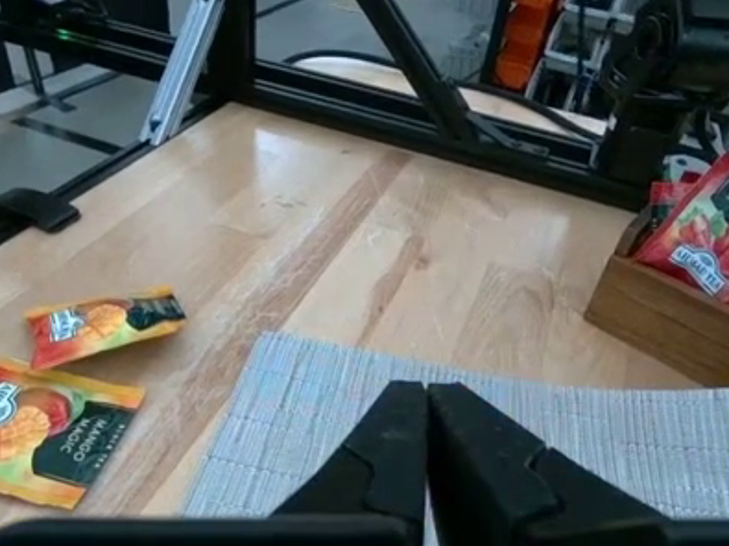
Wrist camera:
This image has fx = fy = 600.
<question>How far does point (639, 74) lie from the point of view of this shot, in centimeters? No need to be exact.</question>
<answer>About 43 cm.</answer>
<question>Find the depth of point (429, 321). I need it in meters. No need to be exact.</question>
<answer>About 0.35 m.</answer>
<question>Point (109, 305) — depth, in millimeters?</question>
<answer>About 312 mm.</answer>
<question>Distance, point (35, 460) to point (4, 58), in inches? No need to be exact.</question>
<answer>About 99 in.</answer>
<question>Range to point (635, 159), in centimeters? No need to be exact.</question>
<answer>About 47 cm.</answer>
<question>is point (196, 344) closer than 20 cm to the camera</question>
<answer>No.</answer>
